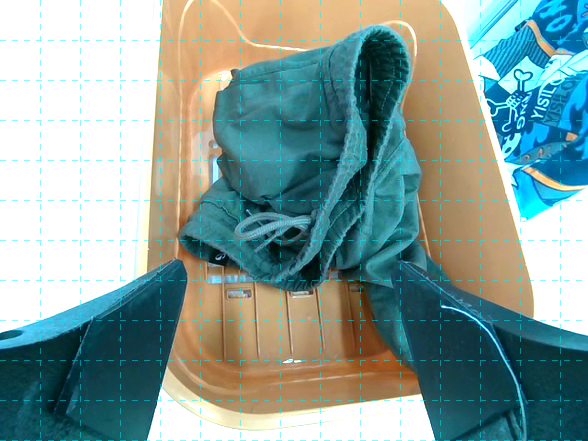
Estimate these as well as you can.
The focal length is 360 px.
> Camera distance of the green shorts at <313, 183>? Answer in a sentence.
In this image, the depth of the green shorts at <313, 183> is roughly 0.304 m.
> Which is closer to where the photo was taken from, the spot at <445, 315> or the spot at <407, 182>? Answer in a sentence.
In this photo, of the spot at <445, 315> and the spot at <407, 182>, the one closer to the camera is the spot at <445, 315>.
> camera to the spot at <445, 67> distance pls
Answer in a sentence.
The camera depth at the spot at <445, 67> is 0.344 m.
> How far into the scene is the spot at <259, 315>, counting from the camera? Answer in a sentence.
Seen from the camera, the spot at <259, 315> lies at a depth of 0.350 m.
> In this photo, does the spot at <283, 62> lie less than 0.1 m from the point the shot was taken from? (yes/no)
No.
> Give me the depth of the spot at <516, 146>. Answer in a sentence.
The image puts the spot at <516, 146> at a depth of 0.409 m.
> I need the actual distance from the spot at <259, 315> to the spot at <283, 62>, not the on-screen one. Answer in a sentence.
Going straight from the spot at <259, 315> to the spot at <283, 62> covers 0.239 m.
